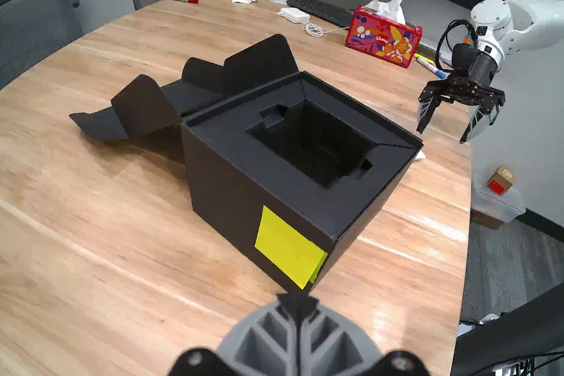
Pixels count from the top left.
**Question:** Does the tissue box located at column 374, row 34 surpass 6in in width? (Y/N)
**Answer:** N

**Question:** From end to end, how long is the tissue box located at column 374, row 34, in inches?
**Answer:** 8.8in

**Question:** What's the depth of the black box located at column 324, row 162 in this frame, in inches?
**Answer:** 17.4in

